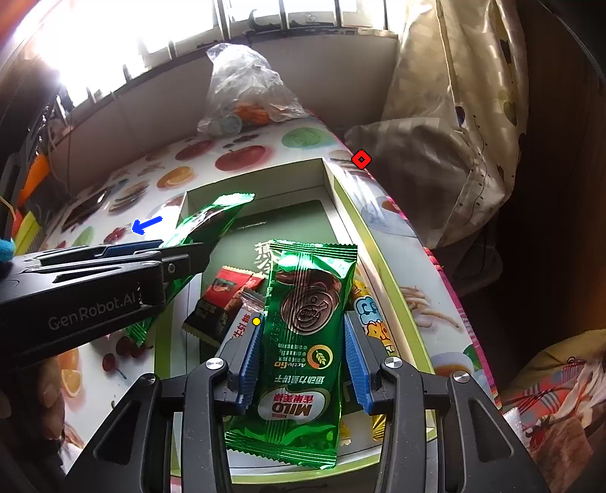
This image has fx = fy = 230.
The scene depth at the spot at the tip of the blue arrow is 10.1in.
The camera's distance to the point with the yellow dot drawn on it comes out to 4.3in.
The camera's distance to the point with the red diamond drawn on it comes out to 20.6in.
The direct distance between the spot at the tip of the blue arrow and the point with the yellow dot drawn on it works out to 10.3in.
